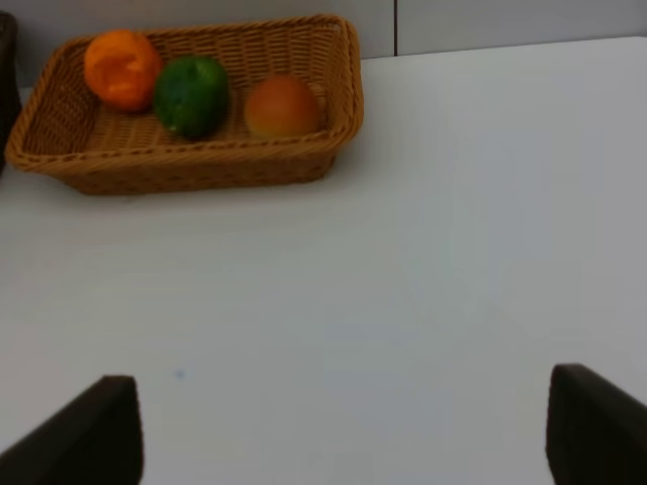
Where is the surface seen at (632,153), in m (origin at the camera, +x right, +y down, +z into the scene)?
(0.259, -0.078, 0.514)

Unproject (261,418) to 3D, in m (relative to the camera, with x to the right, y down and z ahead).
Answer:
(-0.039, 0.112, 0.397)

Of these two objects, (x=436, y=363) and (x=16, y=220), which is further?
(x=16, y=220)

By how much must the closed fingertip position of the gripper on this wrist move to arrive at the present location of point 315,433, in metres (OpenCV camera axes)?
(-0.008, 0.088, 0.266)

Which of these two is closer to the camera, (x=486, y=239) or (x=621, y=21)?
(x=486, y=239)

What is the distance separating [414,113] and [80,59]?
32.7cm

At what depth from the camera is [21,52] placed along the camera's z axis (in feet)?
2.07

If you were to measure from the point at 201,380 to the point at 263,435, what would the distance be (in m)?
0.06

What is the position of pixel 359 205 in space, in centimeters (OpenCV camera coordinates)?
(3.1, -3.5, 51.0)

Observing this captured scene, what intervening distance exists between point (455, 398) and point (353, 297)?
104 mm

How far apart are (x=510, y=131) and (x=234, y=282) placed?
0.28 m

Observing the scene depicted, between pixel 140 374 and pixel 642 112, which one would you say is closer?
pixel 140 374

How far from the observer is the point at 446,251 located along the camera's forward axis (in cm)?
47.0

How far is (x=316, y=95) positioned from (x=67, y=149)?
0.24 meters

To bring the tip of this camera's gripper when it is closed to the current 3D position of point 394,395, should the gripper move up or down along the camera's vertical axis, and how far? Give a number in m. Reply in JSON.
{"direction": "down", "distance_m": 0.066}

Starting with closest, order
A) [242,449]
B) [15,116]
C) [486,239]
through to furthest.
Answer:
[242,449] < [486,239] < [15,116]

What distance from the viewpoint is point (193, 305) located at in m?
0.46

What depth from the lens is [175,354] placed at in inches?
17.15

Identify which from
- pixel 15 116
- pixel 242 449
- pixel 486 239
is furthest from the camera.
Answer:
pixel 15 116

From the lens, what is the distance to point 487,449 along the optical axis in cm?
36.9

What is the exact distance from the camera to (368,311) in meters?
0.44

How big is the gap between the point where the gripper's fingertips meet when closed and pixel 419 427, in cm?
28.0

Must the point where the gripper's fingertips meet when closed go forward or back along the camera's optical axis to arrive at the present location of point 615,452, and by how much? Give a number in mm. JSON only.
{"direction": "back", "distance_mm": 26}

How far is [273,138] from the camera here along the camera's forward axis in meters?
0.47

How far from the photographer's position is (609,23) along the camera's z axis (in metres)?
0.61

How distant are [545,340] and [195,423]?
0.24 metres

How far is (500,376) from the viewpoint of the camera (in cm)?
39.8
